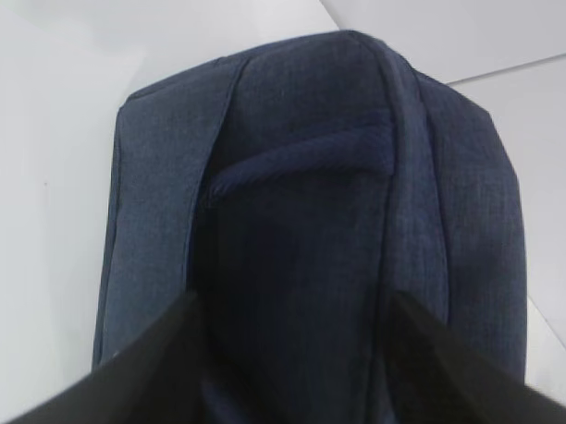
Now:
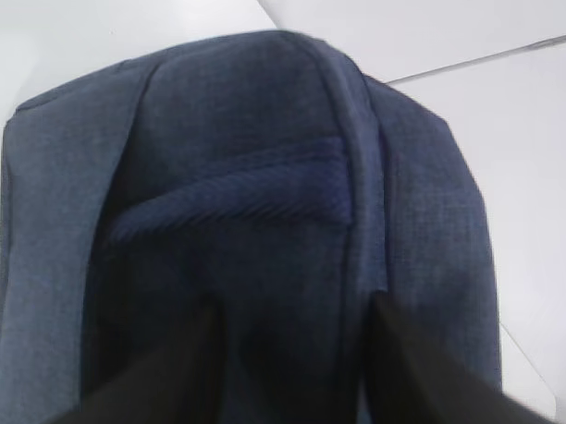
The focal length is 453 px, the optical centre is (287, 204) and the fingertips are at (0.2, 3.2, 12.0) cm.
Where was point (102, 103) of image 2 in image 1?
[204, 90]
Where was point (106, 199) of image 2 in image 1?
[208, 161]
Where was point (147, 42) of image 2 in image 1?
[227, 44]
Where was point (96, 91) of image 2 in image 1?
[199, 81]
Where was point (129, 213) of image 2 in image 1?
[224, 172]
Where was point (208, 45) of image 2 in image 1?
[290, 43]
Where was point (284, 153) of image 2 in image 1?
[345, 122]
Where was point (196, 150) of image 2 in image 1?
[278, 123]
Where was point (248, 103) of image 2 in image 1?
[320, 86]
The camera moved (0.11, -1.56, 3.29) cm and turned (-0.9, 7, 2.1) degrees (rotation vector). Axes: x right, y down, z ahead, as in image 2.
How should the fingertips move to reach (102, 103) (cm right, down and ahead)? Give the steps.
Same point in image 1: (204, 90)
Lens distortion: small
Without the rotation = (204, 90) rotated by (0.9, -7, -2.1) degrees = (140, 83)
Shift in x = 140 − 102 = 38 px
Pixels from centre = 140 − 287 = -147 px
Depth = (focal length × move right − pixels from centre × move ahead) ÷ shift = (453 × 0.11 − (-147) × 3.29) ÷ 38 = (49.83 − (-483.63)) ÷ 38 = 533.46 ÷ 38 = 14.0 cm
Right of the camera = (x − centre x) × depth ÷ focal length = (102 − 287) × 14.0 ÷ 453 = -5.7 cm
Down from the camera = (y − centre y) × depth ÷ focal length = (103 − 204) × 14.0 ÷ 453 = -3.1 cm
Offset = (right, down, depth) − fingertips = (-5.7, -3.1, 14.0) − (0.2, 3.2, 12.0) = (-5.9, -6.3, 2.0) cm
Between the fingers? no
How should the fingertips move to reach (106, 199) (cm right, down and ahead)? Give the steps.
Same point in image 1: (208, 161)
Lens distortion: small
Without the rotation = (208, 161) rotated by (0.9, -7, -2.1) degrees = (148, 156)
Shift in y = 156 − 199 = -43 px
Pixels from centre = 156 − 204 = -48 px
Depth = (focal length × move down − pixels from centre × move ahead) ÷ shift = (453 × (-1.56) − (-48) × 3.29) ÷ (-43) = (-706.68 − (-157.92)) ÷ (-43) = -548.76 ÷ (-43) = 12.8 cm
Right of the camera = (x − centre x) × depth ÷ focal length = (106 − 287) × 12.8 ÷ 453 = -5.1 cm
Down from the camera = (y − centre y) × depth ÷ focal length = (199 − 204) × 12.8 ÷ 453 = -0.1 cm
Offset = (right, down, depth) − fingertips = (-5.1, -0.1, 12.8) − (0.2, 3.2, 12.0) = (-5.3, -3.3, 0.8) cm
Between the fingers? no
